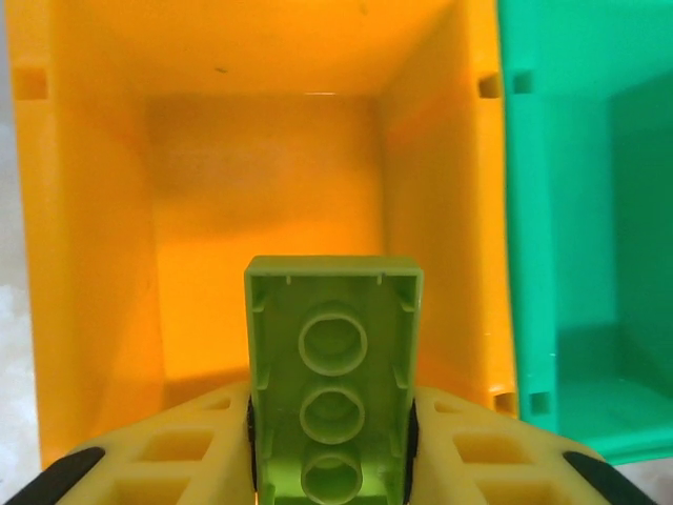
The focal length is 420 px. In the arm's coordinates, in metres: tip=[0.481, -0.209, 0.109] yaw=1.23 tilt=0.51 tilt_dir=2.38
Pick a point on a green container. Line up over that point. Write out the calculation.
Green container: at (572, 210)
Going straight down, the gripper lands at: (333, 407)
Offset right in the image ≈ 0.142 m
Offset up in the image ≈ 0.059 m
Image right, in the arm's axes = (cos(yaw), sin(yaw)) = (cos(1.23), sin(1.23)) = (0.334, 0.942)
Image up, in the arm's axes = (-sin(yaw), cos(yaw)) = (-0.942, 0.334)
Move = offset right * image right + offset up * image up = 0.142 * (0.334, 0.942) + 0.059 * (-0.942, 0.334) = (-0.008, 0.153) m
Target = tip + move = (0.481, -0.209) + (-0.008, 0.153) = (0.473, -0.056) m
Length of the move = sqrt((-0.008)^2 + 0.153^2) = 0.153 m
Already lined up (within 0.02 m)? 0.153 >= 0.02, so no
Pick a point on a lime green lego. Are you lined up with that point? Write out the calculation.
Lime green lego: at (333, 369)
Going straight down, the gripper lands at: (333, 407)
Offset right in the image ≈ -0.002 m
Offset up in the image ≈ 0.013 m
Image right, in the arm's axes = (cos(yaw), sin(yaw)) = (cos(1.23), sin(1.23)) = (0.334, 0.942)
Image up, in the arm's axes = (-sin(yaw), cos(yaw)) = (-0.942, 0.334)
Move = offset right * image right + offset up * image up = -0.002 * (0.334, 0.942) + 0.013 * (-0.942, 0.334) = (-0.013, 0.002) m
Target = tip + move = (0.481, -0.209) + (-0.013, 0.002) = (0.468, -0.207) m
Length of the move = sqrt((-0.013)^2 + 0.002^2) = 0.013 m
Lined up (within 0.02 m)? 0.013 < 0.02, so yes
